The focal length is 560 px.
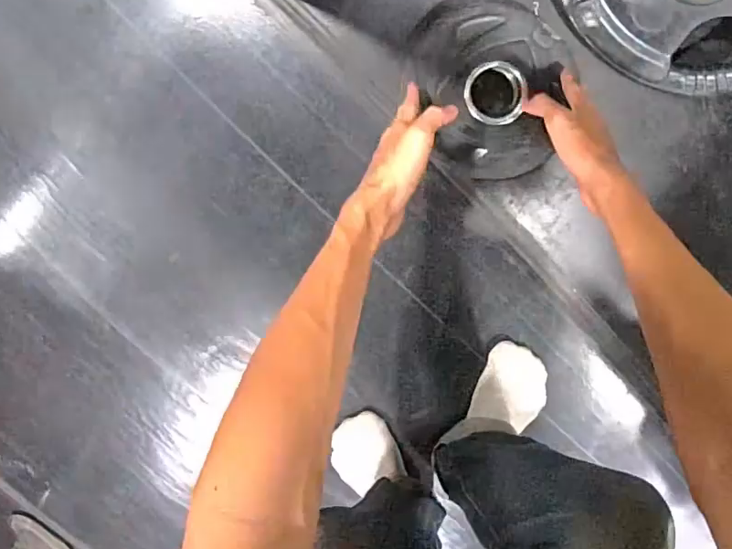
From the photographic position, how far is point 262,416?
0.930ft

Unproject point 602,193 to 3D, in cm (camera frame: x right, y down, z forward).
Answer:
(17.9, -6.2, 39.8)

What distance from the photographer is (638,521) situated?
333mm

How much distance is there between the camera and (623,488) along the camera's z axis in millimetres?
386

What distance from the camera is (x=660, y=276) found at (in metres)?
0.327

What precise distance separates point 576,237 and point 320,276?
1.360ft

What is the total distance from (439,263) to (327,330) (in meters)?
0.350

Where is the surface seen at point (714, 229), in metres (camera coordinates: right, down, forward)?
(0.458, -0.060, 0.639)

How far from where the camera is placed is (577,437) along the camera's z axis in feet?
2.531

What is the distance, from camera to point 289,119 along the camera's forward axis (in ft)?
2.035

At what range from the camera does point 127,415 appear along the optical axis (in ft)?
2.654

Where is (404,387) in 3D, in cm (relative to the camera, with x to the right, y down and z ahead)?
(4.9, 14.9, 73.1)

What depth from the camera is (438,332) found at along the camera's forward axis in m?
0.701

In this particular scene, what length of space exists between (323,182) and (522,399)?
0.381 m

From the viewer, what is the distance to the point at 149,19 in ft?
1.892
